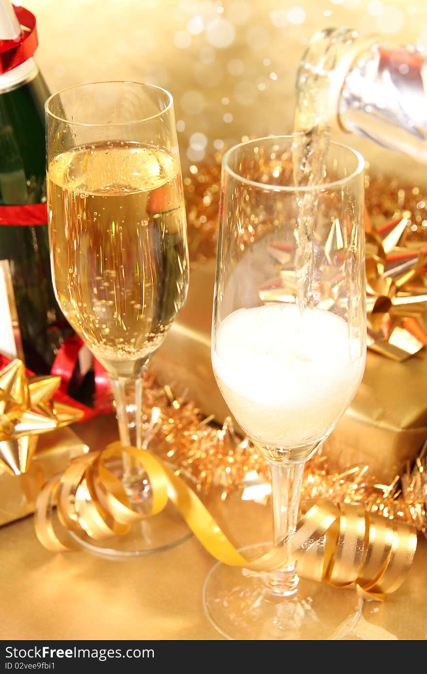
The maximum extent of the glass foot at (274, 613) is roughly 3 in.
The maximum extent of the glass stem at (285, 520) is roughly 2 in.
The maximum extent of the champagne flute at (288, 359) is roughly 7 in.
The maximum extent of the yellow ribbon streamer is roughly 6 in.
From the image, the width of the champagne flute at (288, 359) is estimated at 2 in.
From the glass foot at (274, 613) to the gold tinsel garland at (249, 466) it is 3 in.
